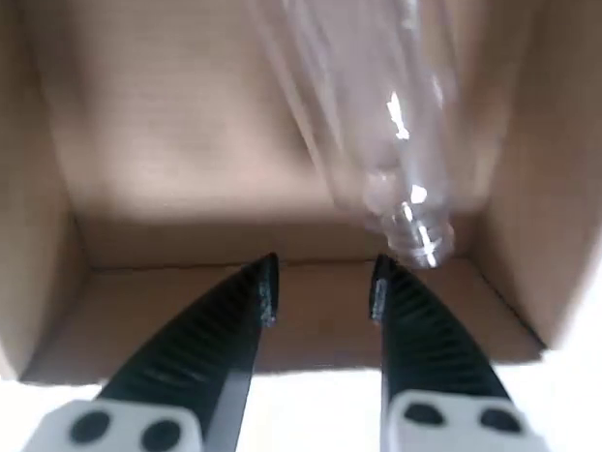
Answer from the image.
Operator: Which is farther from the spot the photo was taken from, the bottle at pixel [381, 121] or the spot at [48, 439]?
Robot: the bottle at pixel [381, 121]
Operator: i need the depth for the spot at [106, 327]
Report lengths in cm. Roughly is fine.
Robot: around 13 cm
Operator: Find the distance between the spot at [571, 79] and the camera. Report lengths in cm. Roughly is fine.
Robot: around 12 cm
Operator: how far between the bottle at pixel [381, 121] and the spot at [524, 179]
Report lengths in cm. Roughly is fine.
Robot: around 5 cm
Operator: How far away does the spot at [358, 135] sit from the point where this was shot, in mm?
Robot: around 145 mm
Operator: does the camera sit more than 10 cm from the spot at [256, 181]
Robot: yes
